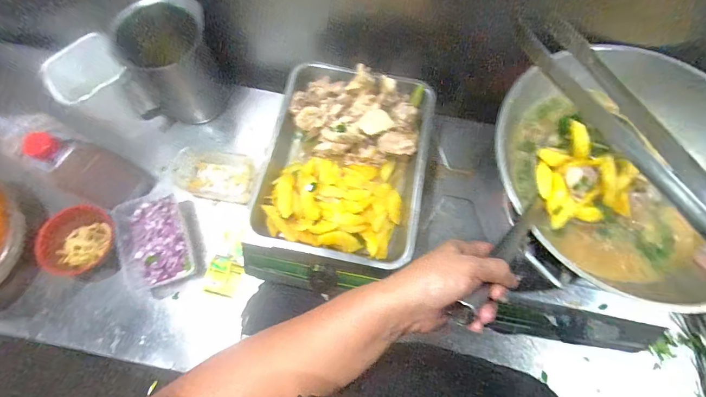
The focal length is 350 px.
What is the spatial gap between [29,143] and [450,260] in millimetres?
611

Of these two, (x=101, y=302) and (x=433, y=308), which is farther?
(x=101, y=302)

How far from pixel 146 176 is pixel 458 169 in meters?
0.630

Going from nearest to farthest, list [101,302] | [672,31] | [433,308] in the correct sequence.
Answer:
1. [433,308]
2. [101,302]
3. [672,31]

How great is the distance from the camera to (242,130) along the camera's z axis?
31.32 inches

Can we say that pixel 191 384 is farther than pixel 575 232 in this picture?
No

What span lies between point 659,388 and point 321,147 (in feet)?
2.455

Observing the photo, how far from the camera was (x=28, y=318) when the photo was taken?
644mm

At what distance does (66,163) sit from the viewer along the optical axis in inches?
21.44

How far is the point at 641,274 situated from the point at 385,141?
419 millimetres

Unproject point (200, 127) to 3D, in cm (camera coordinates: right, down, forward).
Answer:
(-34.7, -16.1, 80.9)

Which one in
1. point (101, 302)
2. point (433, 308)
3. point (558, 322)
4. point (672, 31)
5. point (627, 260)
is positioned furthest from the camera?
point (672, 31)

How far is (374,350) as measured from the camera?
326 mm

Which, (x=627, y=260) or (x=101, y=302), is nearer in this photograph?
(x=627, y=260)

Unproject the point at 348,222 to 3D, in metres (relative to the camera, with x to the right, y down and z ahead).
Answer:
(-0.006, 0.036, 0.537)

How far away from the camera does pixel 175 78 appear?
0.720 m

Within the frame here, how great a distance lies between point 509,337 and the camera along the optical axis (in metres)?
0.653

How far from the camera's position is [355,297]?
0.329 metres

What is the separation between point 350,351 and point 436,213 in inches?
14.18

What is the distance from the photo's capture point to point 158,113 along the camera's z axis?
73.7 cm

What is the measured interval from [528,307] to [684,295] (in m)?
0.201

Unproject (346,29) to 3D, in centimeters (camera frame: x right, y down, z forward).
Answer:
(-1.5, -39.3, 82.4)

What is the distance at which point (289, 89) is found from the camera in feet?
2.080
